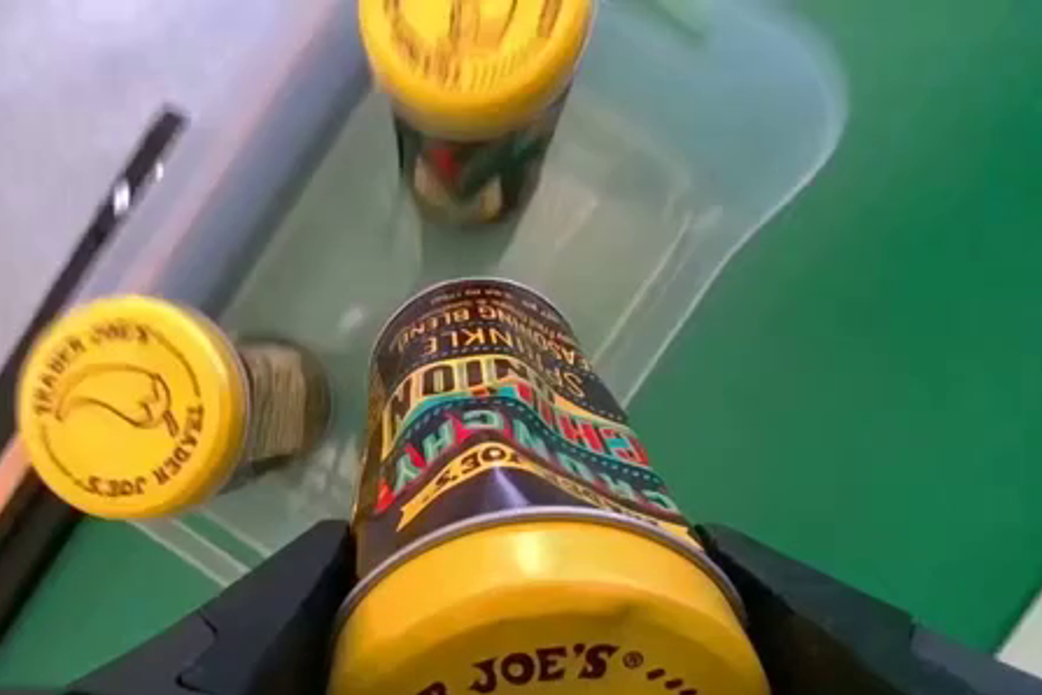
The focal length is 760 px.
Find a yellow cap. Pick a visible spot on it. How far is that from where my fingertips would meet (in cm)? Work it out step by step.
Where the fingertips would meet: at (501, 558), depth: about 11.0 cm
Yellow cap: at (131, 399), depth: about 15.7 cm
Ahead = object depth - fingertip depth = 15.7 - 11.0 = 4.7 cm
Right of the fingertips: about -7.2 cm
Down from the fingertips: about -2.5 cm
Straight-line distance = sqrt(ahead^2 + right^2 + down^2) = sqrt(4.7^2 + (-7.2)^2 + (-2.5)^2) = 9.0 cm
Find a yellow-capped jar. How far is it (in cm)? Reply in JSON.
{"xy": [474, 59], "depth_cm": 15.1}
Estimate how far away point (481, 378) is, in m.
0.107
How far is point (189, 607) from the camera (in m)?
0.276
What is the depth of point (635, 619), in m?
0.066
